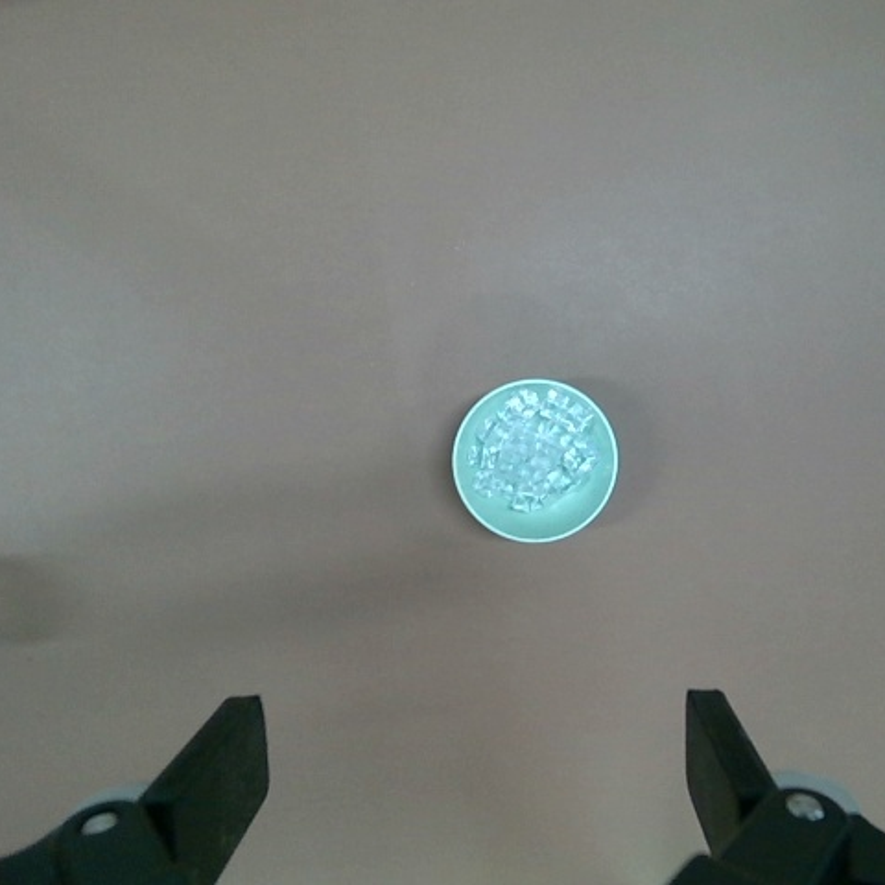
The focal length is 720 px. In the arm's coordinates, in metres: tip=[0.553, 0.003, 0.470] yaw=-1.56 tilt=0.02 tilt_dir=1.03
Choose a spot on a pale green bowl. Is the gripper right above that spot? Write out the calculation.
Pale green bowl: at (576, 511)
Where the gripper would land: (514, 459)
Error right in the picture ≈ 0.052 m
Error up in the picture ≈ -0.044 m
Picture right, in the arm's axes = (cos(yaw), sin(yaw)) = (cos(-1.56), sin(-1.56)) = (0.011, -1.000)
Picture up, in the arm's axes = (-sin(yaw), cos(yaw)) = (1.000, 0.011)
Move = error right × picture right + error up × picture up = 0.052 × (0.011, -1.000) + (-0.044) × (1.000, 0.011) = (-0.043, -0.052) m
Goal = tip + move = (0.553, 0.003) + (-0.043, -0.052) = (0.510, -0.049) m
Length of the move = √((-0.043)² + (-0.052)²) = 0.067 m
Lined up (within 0.02 m)? 0.067 ≥ 0.02, so no
